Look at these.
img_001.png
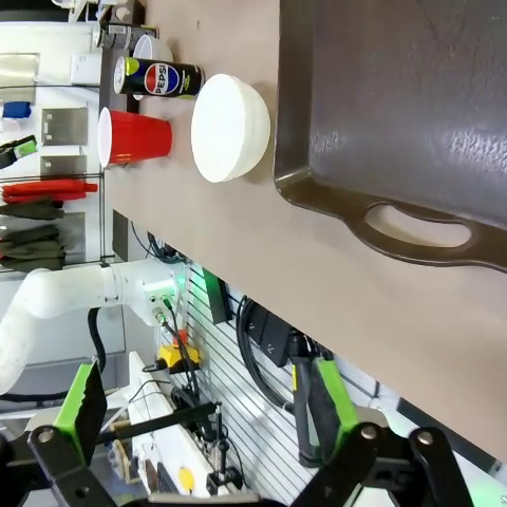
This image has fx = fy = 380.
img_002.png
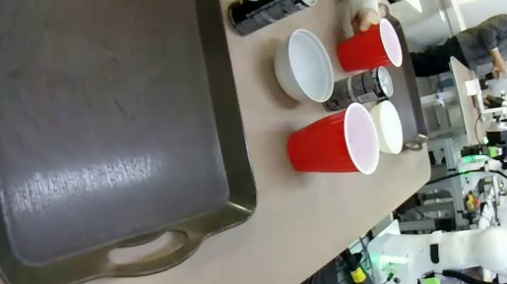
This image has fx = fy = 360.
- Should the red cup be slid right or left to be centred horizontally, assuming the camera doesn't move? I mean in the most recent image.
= left
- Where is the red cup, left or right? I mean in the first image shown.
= left
